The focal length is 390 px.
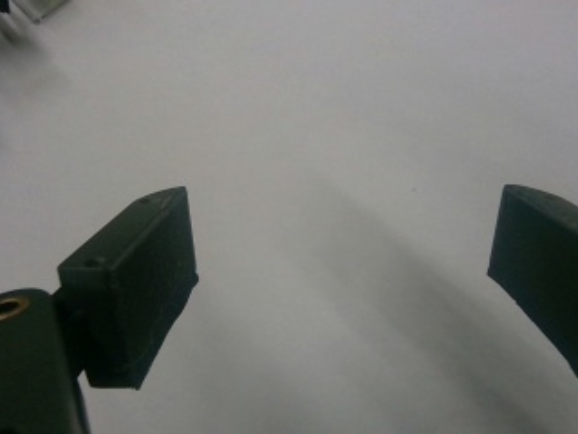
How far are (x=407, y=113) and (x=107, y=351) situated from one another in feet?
0.494

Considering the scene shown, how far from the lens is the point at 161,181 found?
0.201 m

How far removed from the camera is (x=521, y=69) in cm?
16.5

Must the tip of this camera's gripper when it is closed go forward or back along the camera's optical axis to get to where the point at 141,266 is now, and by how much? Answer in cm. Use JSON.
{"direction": "back", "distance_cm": 3.4}

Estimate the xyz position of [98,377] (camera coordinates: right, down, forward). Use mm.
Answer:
(-35, 30, 75)

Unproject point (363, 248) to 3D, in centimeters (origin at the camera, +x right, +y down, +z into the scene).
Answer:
(2.9, 1.2, 15.2)

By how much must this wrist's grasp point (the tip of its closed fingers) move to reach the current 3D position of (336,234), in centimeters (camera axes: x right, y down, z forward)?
(0.3, 0.1, 4.7)

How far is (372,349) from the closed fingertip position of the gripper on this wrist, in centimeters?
4.7

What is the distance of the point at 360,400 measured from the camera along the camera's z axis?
0.129 meters

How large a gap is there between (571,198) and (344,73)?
0.117 metres

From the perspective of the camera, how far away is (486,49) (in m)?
0.176

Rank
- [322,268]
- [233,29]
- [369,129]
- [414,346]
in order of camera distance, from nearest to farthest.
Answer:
[414,346] → [322,268] → [369,129] → [233,29]

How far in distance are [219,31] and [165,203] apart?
19.0 centimetres

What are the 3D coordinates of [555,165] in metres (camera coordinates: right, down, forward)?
(0.101, -0.020, 0.142)

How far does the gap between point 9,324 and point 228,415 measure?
9.5 cm

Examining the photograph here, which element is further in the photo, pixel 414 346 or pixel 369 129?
pixel 369 129

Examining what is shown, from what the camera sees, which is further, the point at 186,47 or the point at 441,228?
the point at 186,47

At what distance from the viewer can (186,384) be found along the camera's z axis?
150 mm

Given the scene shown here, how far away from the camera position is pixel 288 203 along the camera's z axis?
6.77 inches

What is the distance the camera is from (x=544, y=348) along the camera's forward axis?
0.118 meters

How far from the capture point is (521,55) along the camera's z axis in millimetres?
168

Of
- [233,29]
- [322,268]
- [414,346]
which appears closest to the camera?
[414,346]

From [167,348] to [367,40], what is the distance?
0.573ft

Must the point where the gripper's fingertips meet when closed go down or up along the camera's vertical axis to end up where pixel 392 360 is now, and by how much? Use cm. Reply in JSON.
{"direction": "down", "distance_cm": 4.2}

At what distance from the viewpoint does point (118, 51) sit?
0.266 meters

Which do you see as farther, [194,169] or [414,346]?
[194,169]
